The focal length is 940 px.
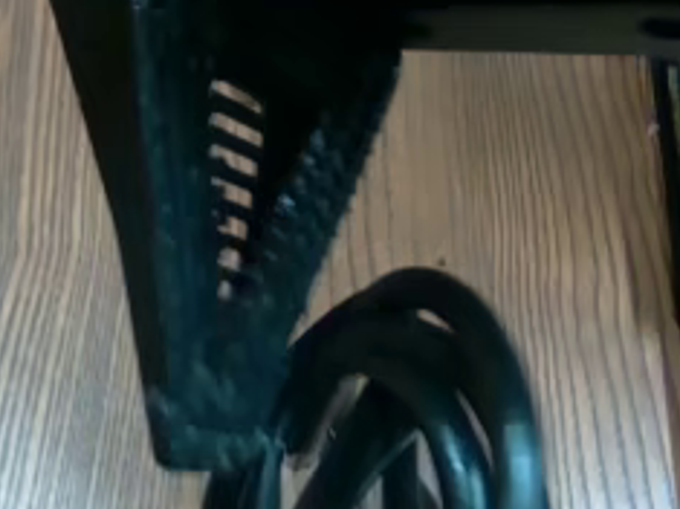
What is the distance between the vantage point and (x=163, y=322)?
0.386 ft

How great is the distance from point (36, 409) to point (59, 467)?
2.3 centimetres

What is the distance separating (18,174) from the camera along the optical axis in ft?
1.213

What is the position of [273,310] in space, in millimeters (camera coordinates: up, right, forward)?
(-8, -10, 133)

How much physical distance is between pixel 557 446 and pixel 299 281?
0.261 meters

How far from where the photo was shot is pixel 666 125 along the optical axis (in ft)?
1.471

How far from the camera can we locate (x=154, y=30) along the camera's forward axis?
0.372 ft

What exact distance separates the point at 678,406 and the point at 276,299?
0.304 m

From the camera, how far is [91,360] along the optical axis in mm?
343

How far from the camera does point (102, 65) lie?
11.5 cm

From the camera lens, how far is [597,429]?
0.379 m

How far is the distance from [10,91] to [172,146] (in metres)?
0.298

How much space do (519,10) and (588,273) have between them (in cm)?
29.0

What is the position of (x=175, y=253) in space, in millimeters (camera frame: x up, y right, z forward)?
(0, -21, 117)

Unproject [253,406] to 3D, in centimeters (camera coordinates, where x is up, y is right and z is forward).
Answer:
(-2.1, -1.2, 12.8)

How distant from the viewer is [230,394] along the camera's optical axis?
0.413 ft

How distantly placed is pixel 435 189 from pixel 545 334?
77 millimetres

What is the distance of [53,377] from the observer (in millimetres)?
337
